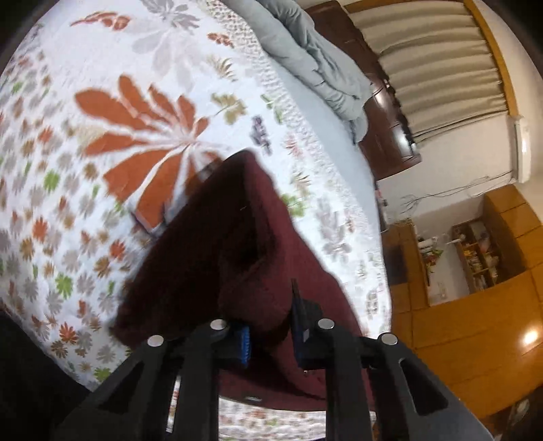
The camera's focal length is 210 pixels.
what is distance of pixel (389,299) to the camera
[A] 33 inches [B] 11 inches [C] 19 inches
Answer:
[A]
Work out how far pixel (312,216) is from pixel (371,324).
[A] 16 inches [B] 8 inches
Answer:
[A]
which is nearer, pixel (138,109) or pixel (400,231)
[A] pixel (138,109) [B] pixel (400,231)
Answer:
[A]
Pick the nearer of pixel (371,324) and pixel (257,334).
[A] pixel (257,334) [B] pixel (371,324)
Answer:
[A]
